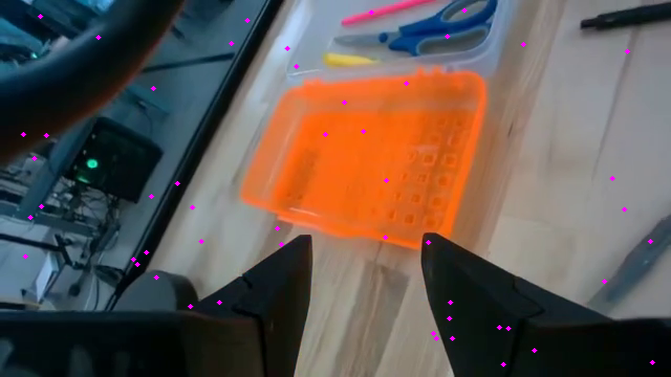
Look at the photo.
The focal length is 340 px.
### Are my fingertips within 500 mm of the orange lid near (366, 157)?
yes

